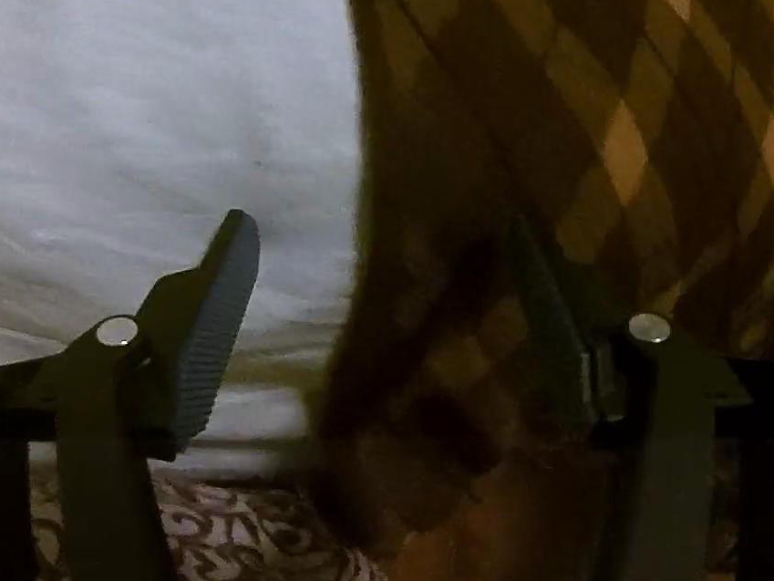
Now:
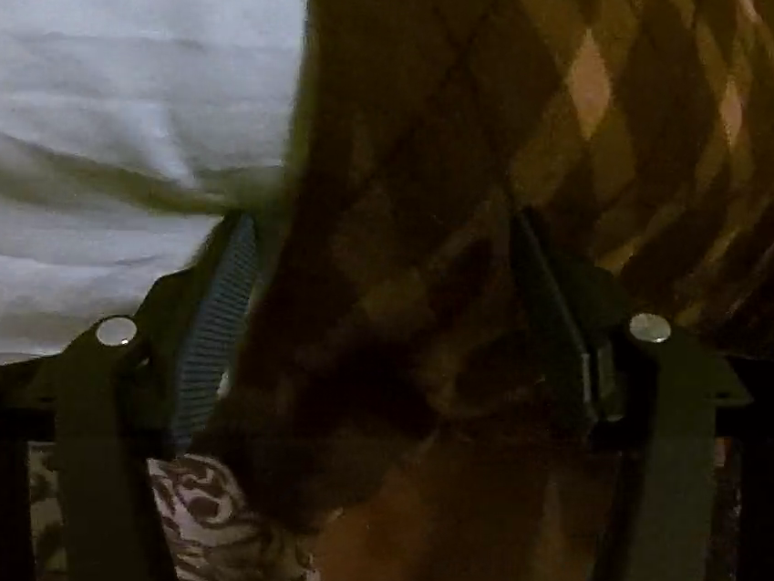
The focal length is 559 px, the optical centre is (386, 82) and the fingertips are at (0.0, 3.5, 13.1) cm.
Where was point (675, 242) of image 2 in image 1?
[725, 278]
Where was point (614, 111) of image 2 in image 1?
[651, 173]
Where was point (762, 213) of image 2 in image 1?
out of view
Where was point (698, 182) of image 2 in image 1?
[742, 224]
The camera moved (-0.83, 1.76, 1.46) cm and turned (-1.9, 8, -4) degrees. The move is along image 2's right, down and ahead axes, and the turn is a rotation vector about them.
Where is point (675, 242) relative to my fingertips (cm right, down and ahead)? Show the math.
In image 1: (725, 278)
Lens distortion: too large to triangulate
Depth by eye: about 16.5 cm
Right of the camera: about 9.8 cm
Down from the camera: about 5.4 cm
From the fingertips = (right, down, depth) - fingertips = (9.8, 5.4, 16.5) - (0.0, 3.5, 13.1) = (9.8, 1.9, 3.4) cm
Between the fingers? no
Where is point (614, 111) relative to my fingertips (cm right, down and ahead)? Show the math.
In image 1: (651, 173)
Lens distortion: too large to triangulate
Depth by eye: about 13.8 cm
Right of the camera: about 6.0 cm
Down from the camera: about 0.8 cm
From the fingertips = (right, down, depth) - fingertips = (6.0, 0.8, 13.8) - (0.0, 3.5, 13.1) = (6.0, -2.7, 0.7) cm
Between the fingers? no
